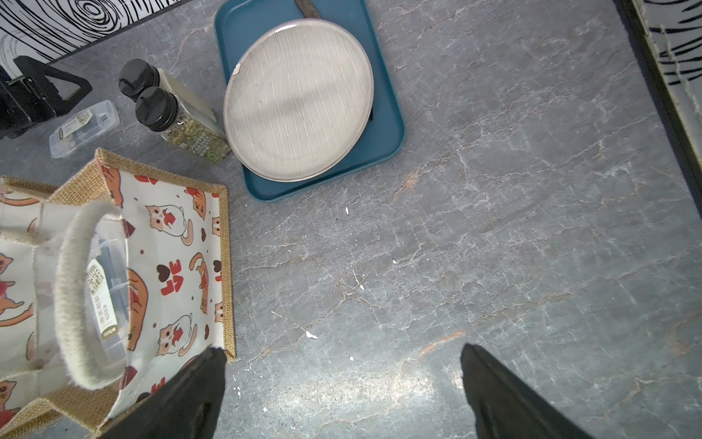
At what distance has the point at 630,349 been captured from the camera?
23.7 centimetres

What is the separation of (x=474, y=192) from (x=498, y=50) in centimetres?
16.4

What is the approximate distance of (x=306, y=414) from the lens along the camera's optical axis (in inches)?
11.58

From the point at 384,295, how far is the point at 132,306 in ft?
0.78

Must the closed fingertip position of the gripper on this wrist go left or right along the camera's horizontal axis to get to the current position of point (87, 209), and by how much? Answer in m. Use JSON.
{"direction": "left", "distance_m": 0.150}

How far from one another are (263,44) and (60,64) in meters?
0.44

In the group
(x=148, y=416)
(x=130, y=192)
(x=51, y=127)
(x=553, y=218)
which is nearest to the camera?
(x=148, y=416)

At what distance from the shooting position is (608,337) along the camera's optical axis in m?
0.24

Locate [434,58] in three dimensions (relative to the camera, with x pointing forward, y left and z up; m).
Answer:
(0.309, -0.114, 0.188)

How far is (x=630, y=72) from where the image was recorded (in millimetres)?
262

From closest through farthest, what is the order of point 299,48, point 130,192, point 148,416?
point 148,416 < point 130,192 < point 299,48

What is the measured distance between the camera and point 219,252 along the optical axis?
0.34 meters

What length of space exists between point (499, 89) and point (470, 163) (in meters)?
0.09

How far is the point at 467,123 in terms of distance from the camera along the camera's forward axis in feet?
0.96

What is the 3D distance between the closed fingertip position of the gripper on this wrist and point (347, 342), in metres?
0.22

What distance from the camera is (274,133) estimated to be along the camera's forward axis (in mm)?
331

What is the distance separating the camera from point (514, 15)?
11.56 inches

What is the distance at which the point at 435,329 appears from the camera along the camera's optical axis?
0.902 ft

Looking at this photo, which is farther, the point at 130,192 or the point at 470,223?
the point at 470,223

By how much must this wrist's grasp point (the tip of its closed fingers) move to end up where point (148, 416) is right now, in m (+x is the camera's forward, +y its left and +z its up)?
(-0.033, 0.050, 0.004)

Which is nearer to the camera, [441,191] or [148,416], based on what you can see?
[148,416]

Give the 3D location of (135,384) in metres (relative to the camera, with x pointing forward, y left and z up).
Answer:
(0.196, 0.167, -0.124)

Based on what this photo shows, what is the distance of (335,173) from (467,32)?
230mm

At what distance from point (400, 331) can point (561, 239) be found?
0.637ft

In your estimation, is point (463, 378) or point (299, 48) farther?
point (299, 48)

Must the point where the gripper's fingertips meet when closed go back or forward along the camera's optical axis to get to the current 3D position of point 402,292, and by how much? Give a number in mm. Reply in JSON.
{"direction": "forward", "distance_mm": 192}

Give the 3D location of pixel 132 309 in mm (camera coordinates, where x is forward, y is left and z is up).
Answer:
(192, 165, -66)
